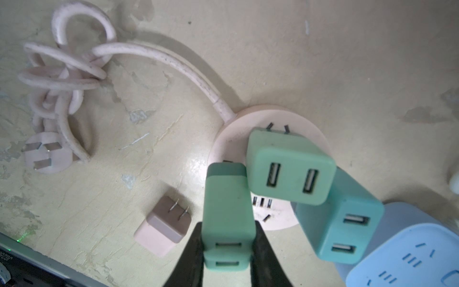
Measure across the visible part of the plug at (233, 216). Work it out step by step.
Physical size ≈ 2.4 cm
Endpoints: (203, 216), (253, 216)
Size in the image = 253 - 203 = 50 px
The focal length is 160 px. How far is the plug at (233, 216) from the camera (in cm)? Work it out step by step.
Distance = focal length × physical size / size in the image = 160 × 2.4 / 50 = 7.7 cm
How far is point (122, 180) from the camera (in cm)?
17.8
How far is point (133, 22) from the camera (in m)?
0.132
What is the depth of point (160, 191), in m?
0.177
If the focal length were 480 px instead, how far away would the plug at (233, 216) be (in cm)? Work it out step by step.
Distance = focal length × physical size / size in the image = 480 × 2.4 / 50 = 23.0 cm
